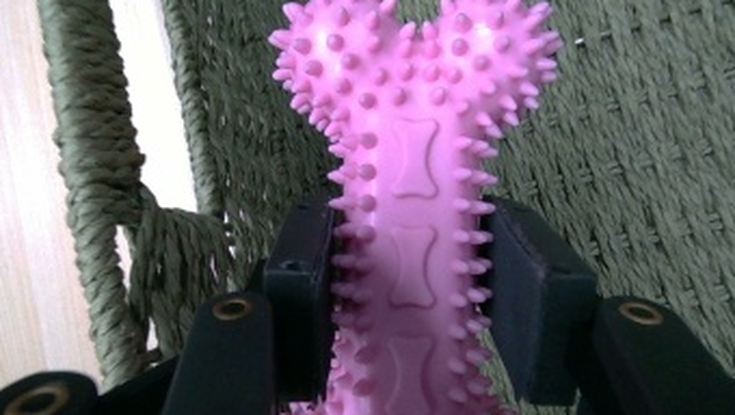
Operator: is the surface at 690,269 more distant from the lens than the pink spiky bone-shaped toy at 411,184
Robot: yes
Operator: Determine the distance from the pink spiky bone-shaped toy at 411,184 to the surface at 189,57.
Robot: 9.3 centimetres
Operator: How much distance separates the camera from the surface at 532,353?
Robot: 6.9 centimetres
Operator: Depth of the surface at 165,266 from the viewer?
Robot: 9.9 centimetres
